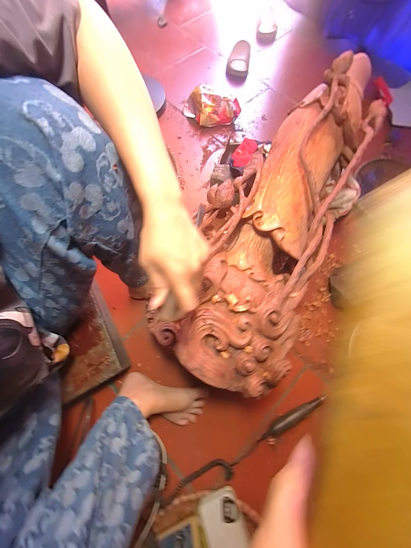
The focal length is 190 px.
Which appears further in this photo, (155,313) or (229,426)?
(229,426)

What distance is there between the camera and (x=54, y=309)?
31.9cm

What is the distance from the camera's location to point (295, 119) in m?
0.384

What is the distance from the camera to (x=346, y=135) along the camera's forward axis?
0.373 meters

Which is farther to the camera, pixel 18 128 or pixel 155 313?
pixel 155 313

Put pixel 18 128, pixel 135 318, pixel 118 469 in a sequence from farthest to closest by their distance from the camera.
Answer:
1. pixel 135 318
2. pixel 118 469
3. pixel 18 128

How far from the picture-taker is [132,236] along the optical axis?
0.987 ft

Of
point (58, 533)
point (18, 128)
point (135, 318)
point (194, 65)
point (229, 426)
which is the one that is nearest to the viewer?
point (18, 128)

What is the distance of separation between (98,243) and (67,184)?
0.095m

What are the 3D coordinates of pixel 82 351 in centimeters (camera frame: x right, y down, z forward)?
(-29.2, 18.4, 43.9)

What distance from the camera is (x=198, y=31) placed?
3.030 ft

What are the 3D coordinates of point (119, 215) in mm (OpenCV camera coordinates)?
(-117, -80, 252)

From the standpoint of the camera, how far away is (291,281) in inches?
12.53

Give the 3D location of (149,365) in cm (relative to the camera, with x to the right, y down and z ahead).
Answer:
(-15.0, 24.3, 49.5)

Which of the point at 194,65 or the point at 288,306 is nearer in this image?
the point at 288,306

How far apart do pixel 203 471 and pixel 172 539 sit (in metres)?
0.114

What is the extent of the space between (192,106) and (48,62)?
2.536 feet

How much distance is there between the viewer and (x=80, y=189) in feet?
0.643

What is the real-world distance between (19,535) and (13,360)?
0.606ft

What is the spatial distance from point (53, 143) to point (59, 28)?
0.094 m

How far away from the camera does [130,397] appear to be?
399mm

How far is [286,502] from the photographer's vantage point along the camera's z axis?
10.5 centimetres

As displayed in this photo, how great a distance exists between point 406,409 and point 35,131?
289 millimetres
